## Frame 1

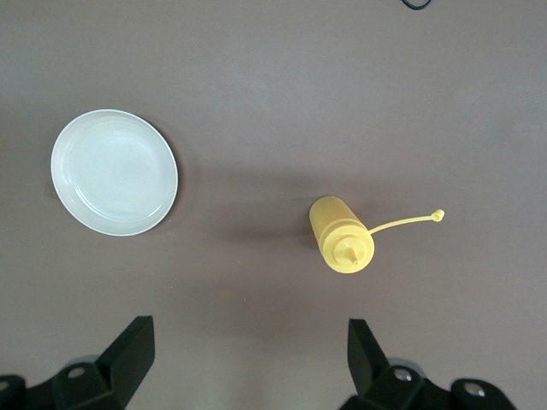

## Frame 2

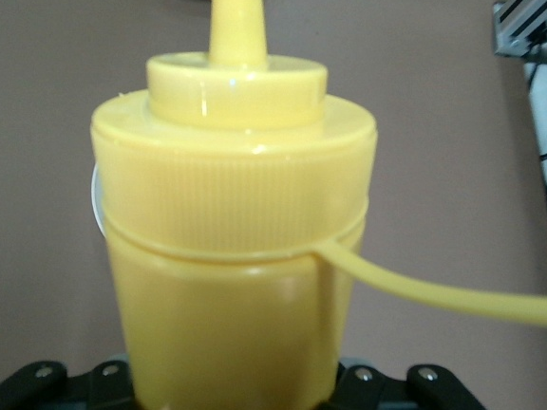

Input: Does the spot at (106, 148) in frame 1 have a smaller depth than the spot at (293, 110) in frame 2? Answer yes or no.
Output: No.
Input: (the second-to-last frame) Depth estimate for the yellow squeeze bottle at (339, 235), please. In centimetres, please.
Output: 38.9 cm.
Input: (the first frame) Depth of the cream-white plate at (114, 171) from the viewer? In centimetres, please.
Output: 53.1 cm.
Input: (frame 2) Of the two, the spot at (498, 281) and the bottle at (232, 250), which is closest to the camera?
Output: The bottle at (232, 250).
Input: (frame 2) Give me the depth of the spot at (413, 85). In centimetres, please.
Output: 46.4 cm.
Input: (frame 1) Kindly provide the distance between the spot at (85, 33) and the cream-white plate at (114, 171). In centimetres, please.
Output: 20.8 cm.
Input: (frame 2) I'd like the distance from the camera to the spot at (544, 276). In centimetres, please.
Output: 41.9 cm.
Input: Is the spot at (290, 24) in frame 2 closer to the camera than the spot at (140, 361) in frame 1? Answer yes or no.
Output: No.
